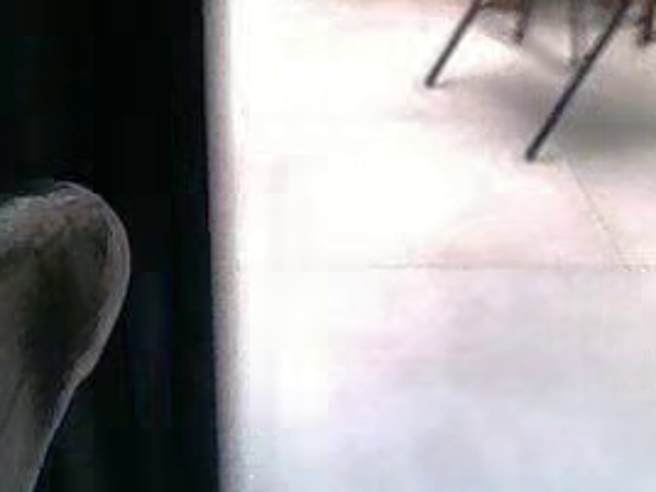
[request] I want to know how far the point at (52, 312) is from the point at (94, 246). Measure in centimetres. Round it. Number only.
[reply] 1
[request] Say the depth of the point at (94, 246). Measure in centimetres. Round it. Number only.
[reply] 10
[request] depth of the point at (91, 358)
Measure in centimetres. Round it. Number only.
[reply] 10
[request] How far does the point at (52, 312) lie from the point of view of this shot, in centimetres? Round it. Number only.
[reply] 9
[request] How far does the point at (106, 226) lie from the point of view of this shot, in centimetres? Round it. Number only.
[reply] 10
